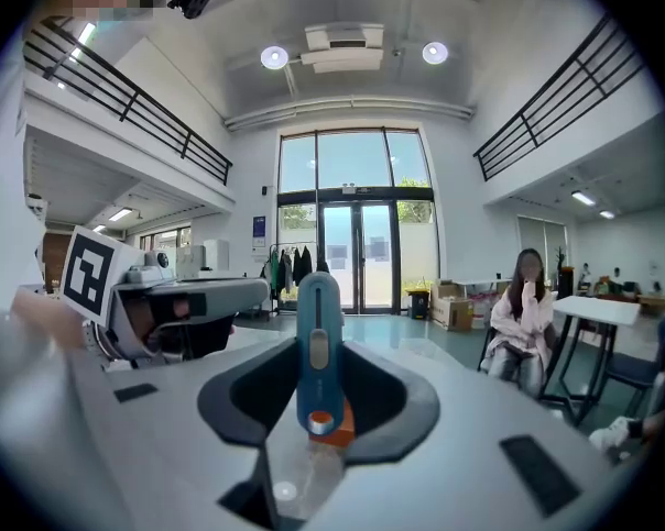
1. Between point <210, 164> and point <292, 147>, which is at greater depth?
point <292, 147>
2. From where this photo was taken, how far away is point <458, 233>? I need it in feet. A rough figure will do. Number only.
9
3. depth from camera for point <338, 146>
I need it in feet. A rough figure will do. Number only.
11
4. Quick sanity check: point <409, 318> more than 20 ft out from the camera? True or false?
False
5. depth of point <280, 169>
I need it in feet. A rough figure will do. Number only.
11
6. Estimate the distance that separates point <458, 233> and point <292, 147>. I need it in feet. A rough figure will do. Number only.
13
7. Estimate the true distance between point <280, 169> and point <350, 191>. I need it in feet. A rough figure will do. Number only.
5
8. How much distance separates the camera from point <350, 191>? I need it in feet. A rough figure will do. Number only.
10
